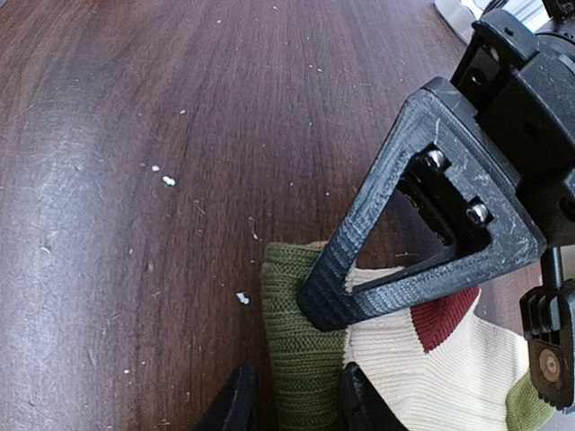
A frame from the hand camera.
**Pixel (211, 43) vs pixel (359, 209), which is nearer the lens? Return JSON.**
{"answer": "pixel (359, 209)"}

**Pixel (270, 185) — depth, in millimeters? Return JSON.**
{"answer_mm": 124}

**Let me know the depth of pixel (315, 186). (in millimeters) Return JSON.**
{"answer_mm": 134}

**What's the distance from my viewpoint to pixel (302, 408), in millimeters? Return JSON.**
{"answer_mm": 84}

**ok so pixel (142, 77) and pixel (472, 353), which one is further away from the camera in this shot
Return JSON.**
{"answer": "pixel (472, 353)"}

